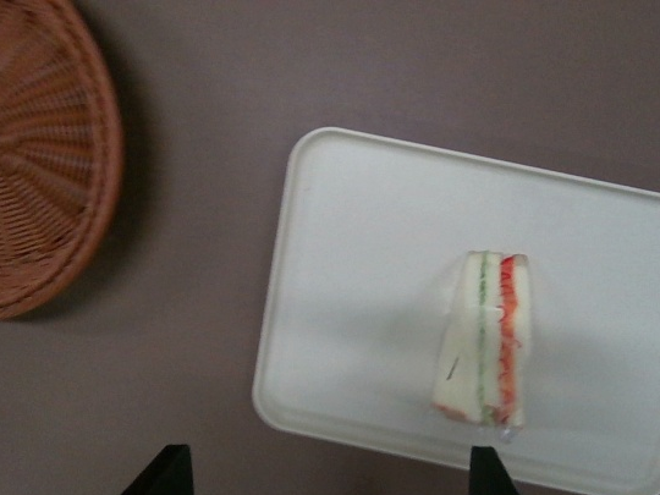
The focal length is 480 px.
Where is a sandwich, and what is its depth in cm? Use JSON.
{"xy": [487, 336], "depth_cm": 40.7}
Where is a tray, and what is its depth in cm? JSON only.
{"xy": [367, 245], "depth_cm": 40.0}
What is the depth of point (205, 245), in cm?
41.1
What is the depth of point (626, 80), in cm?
36.2
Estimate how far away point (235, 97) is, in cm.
38.6
